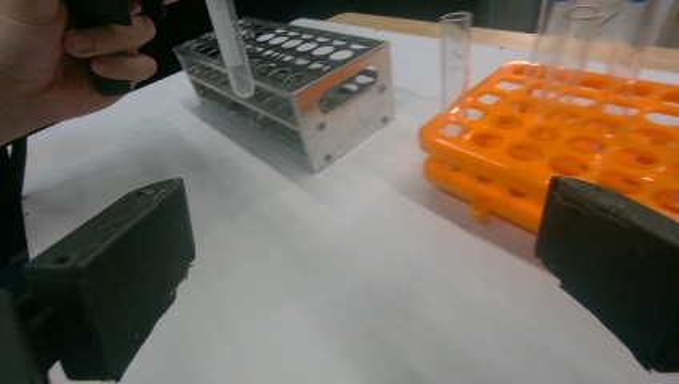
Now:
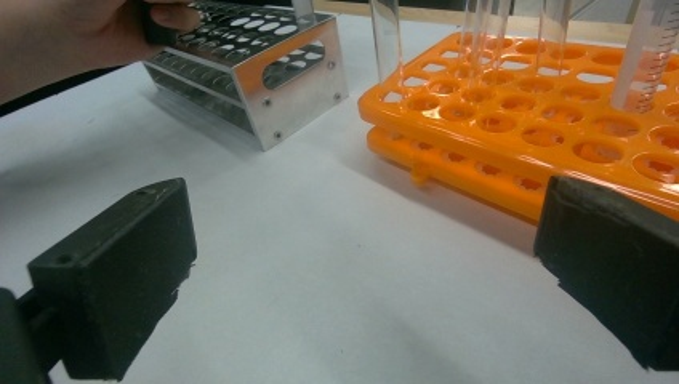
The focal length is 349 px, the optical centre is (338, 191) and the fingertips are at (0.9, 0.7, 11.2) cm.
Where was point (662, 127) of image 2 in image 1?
out of view
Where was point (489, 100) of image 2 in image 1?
[552, 137]
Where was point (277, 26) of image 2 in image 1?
[332, 50]
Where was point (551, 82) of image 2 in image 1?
[619, 121]
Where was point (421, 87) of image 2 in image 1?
[482, 120]
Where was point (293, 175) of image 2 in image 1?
[346, 200]
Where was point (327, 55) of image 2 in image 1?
[379, 79]
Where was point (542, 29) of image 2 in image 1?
[612, 64]
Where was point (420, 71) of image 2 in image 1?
[477, 102]
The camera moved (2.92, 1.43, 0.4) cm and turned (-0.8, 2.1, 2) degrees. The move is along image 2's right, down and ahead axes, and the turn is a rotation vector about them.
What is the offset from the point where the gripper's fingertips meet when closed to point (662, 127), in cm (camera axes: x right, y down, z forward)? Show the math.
Match in image 1: out of view, so can't triangulate
Depth ≈ 15.3 cm
Right of the camera = (x - centre x) * depth / focal length = (662 - 338) * 15.3 / 349 = 14.2 cm
Down from the camera = (y - centre y) * depth / focal length = (127 - 191) * 15.3 / 349 = -2.8 cm
Offset = (right, down, depth) - fingertips = (14.2, -2.8, 15.3) - (0.9, 0.7, 11.2) = (13.3, -3.5, 4.1) cm
Between the fingers? no
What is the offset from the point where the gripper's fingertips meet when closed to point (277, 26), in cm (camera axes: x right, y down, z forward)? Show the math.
Match in image 1: (332, 50)
Lens distortion: small
Without the rotation = (332, 50) rotated by (0.8, -2.1, -2) degrees = (314, 45)
Parallax in x = 314 - 277 = 37 px
Pixels from centre = 314 - 338 = -24 px
Depth = (focal length * move right - pixels from centre * move ahead) / parallax = (349 * 2.92 - (-24) * 0.4) / 37 = (1019.08 - (-9.6)) / 37 = 1028.68 / 37 = 27.8 cm
Right of the camera ≈ -4.9 cm
Down from the camera ≈ -13.3 cm
Offset = (right, down, depth) - fingertips = (-4.9, -13.3, 27.8) - (0.9, 0.7, 11.2) = (-5.8, -14.0, 16.6) cm
Between the fingers? no
